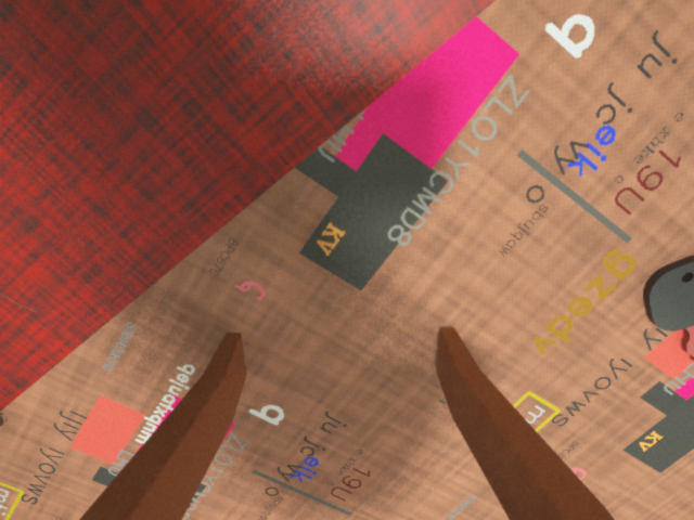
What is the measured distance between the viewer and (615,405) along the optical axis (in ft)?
0.56

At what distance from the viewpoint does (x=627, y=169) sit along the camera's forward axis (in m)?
0.13

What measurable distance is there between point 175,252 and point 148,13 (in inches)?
2.75

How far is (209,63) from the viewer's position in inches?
4.62

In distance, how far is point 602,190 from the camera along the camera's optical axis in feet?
0.44

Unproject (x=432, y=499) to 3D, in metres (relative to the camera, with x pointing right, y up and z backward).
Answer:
(0.039, -0.111, -0.193)

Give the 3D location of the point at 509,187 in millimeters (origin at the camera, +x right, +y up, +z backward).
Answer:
(52, 23, -134)

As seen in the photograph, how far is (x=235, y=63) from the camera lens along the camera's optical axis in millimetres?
118

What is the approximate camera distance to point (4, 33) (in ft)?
0.37

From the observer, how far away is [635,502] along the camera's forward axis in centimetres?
19.7

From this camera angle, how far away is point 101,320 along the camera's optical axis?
150mm
